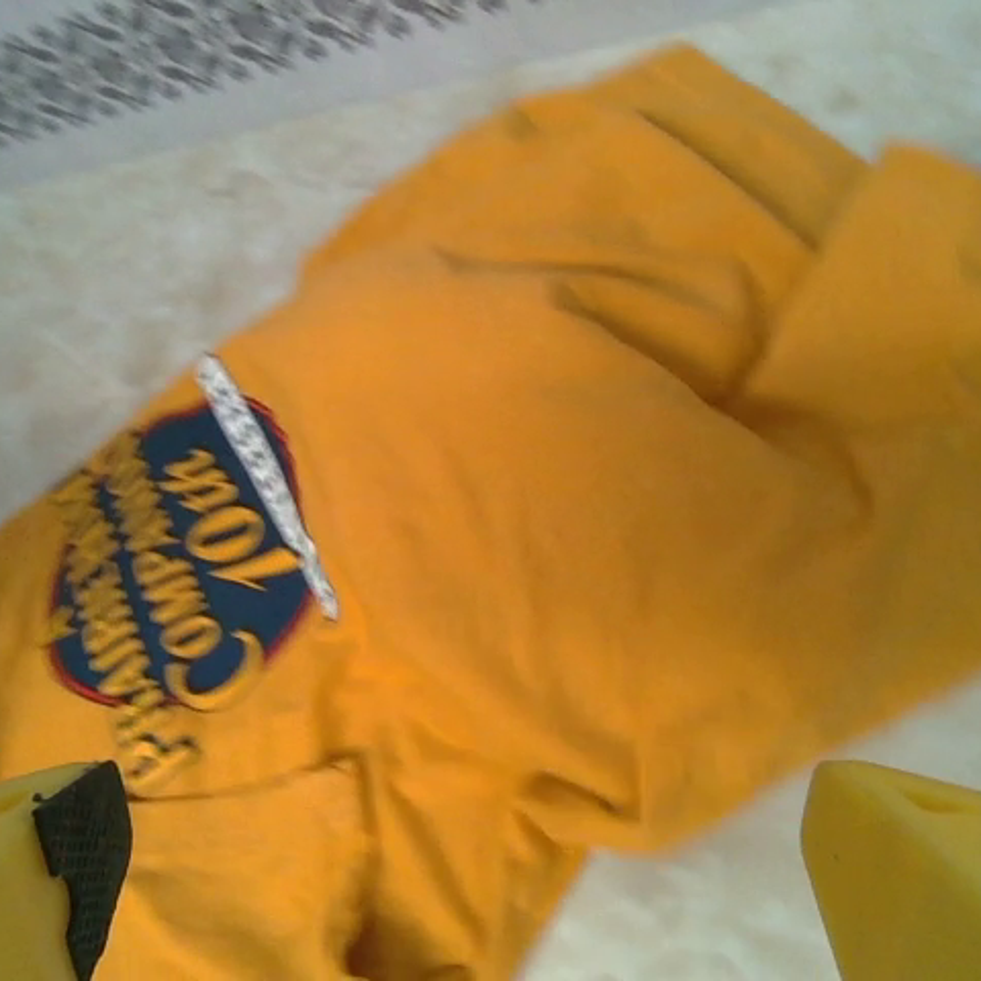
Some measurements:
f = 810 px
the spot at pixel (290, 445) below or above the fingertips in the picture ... above
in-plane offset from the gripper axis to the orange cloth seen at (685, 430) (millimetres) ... right 76 / down 25
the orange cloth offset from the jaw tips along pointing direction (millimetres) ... 185
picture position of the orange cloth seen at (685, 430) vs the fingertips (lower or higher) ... higher
